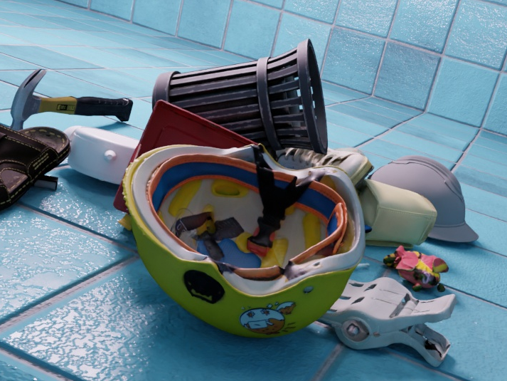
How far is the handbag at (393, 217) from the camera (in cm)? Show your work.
Edges: (362, 211), (437, 211)
Actual size ≈ 11.7 cm
Size in pixels = 437 − 362 = 75 px
Focal length ≈ 650 px
Distance from the camera = focal length × actual size ÷ size in pixels = 650 × 11.7 ÷ 75 = 101.4 cm
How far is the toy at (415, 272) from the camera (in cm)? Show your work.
Edges: (382, 260), (440, 277)
Actual size ≈ 8.3 cm
Size in pixels = √((440 − 382)² + (277 − 260)²) = 60 px
Distance from the camera = focal length × actual size ÷ size in pixels = 650 × 8.3 ÷ 60 = 89.9 cm
